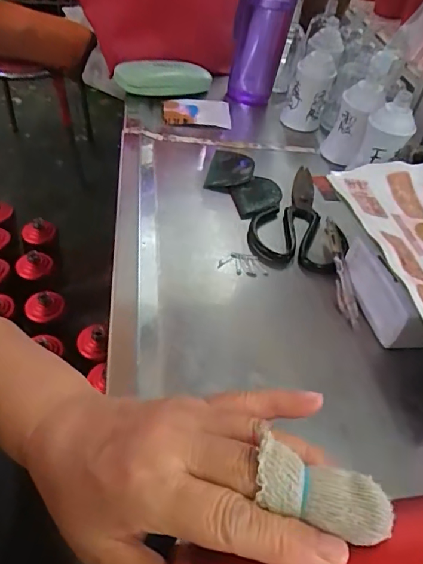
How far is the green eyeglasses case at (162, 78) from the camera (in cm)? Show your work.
Edge pixels: (112, 78), (212, 78)
Real span across the view ≈ 15.0 cm
Span in the image = 212 − 112 = 100 px
Focal length ≈ 480 px
Depth = focal length × real span ÷ span in the image = 480 × 15.0 ÷ 100 = 72.0 cm
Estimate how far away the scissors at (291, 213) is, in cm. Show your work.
Edge pixels: (313, 181), (249, 248)
Real span across the view ≈ 10.8 cm
Span in the image = √((313 − 249)² + (248 − 181)²) = 93 px
Depth = focal length × real span ÷ span in the image = 480 × 10.8 ÷ 93 = 55.7 cm
